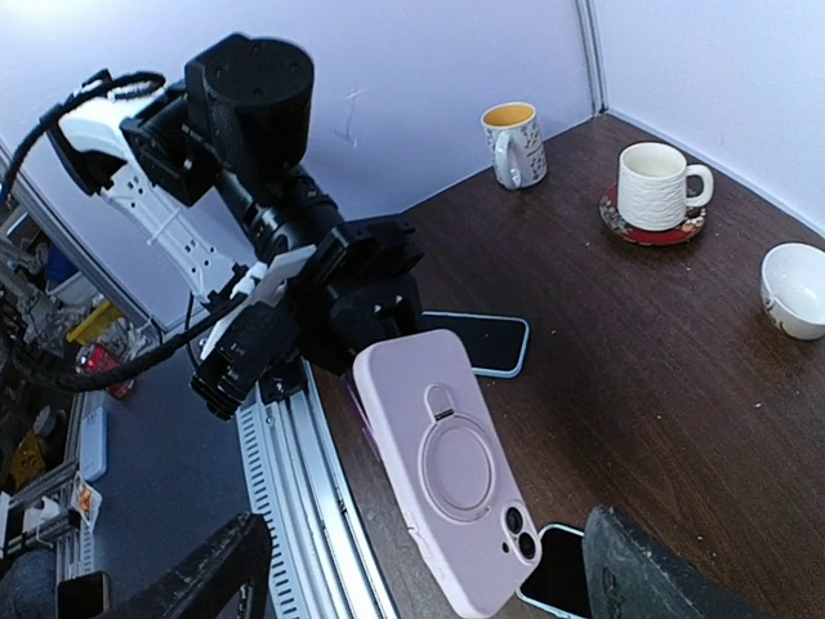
Question: please estimate depth for the purple phone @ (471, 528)
Give it in cm.
Answer: 19.7 cm from the camera.

Question: distance left right from fingers to the purple phone? Give it in cm.
Answer: For the purple phone: 2.4 cm to the right.

